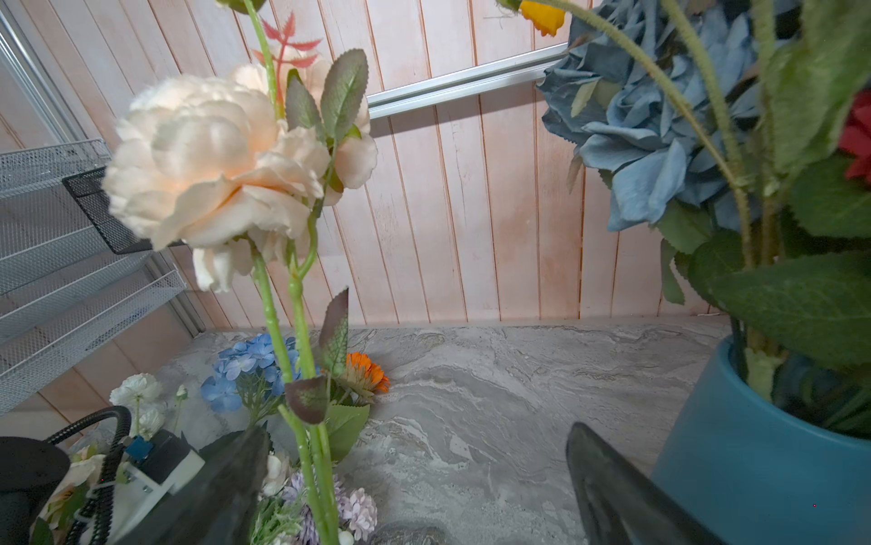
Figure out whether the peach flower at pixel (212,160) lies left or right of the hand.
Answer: left
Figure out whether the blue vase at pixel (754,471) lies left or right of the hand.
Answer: right
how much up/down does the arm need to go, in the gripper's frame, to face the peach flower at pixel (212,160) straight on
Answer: up by 0.073 m
